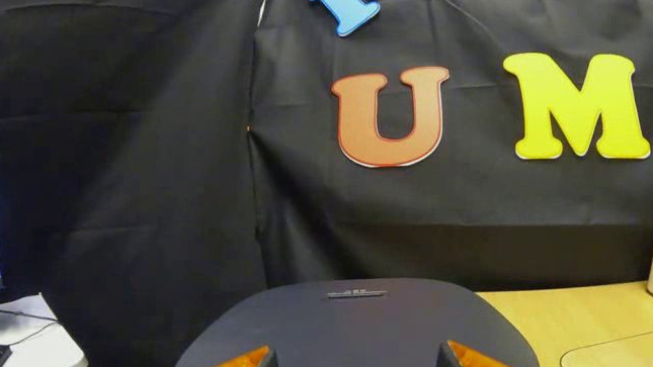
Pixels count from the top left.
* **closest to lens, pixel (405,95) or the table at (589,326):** the table at (589,326)
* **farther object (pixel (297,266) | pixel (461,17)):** pixel (297,266)
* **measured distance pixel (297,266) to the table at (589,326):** 753 mm
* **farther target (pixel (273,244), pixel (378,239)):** pixel (273,244)
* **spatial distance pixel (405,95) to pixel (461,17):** 293 mm
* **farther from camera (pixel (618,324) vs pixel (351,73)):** pixel (351,73)
